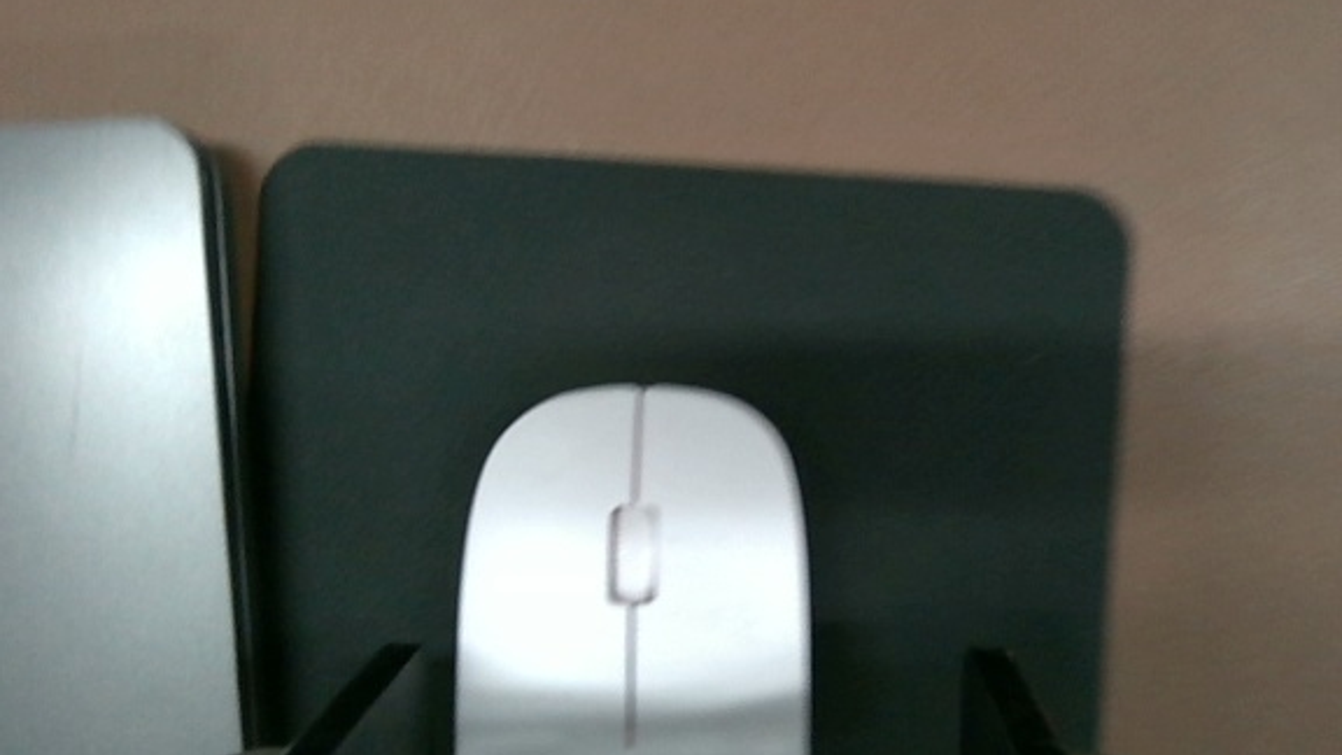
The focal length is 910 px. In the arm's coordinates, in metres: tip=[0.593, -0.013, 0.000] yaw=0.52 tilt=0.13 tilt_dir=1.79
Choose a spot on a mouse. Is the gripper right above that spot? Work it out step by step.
Mouse: pixel (634, 688)
Spot straight below the gripper: (696, 696)
Error right in the picture ≈ -0.008 m
Error up in the picture ≈ 0.009 m
Picture right, in the arm's axes = (cos(yaw), sin(yaw)) = (cos(0.52), sin(0.52)) = (0.868, 0.497)
Picture up, in the arm's axes = (-sin(yaw), cos(yaw)) = (-0.497, 0.868)
Move = error right × picture right + error up × picture up = -0.008 × (0.868, 0.497) + 0.009 × (-0.497, 0.868) = (-0.011, 0.004) m
Target = tip + move = (0.593, -0.013) + (-0.011, 0.004) = (0.582, -0.009) m
Length of the move = √((-0.011)² + 0.004²) = 0.012 m
Lined up (within 0.02 m)? 0.012 < 0.02, so yes
